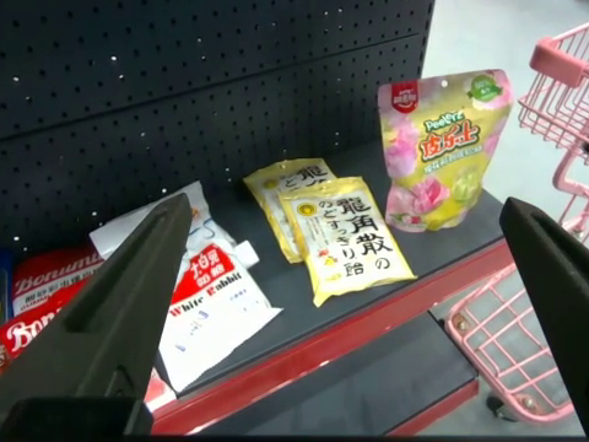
Measured from the camera, the farther of point x=568, y=322 and point x=349, y=49 is point x=349, y=49.
A string stretched from the snack bags at x=350, y=240 to point x=349, y=49 would measure 286 millimetres.
Relative to the camera, the snack bags at x=350, y=240 sit at a depth of 517 millimetres.
The photo places point x=519, y=133 at a depth of 1488 millimetres.
Between point x=458, y=314 and point x=12, y=298, the one that comes first in depth is point x=12, y=298.
The distance between the lens and point x=236, y=66 is 530 millimetres.
Point x=568, y=322 and point x=12, y=298 sit about 583 millimetres from each other.
As far as I can tell, point x=384, y=263 is 498 millimetres from the camera.
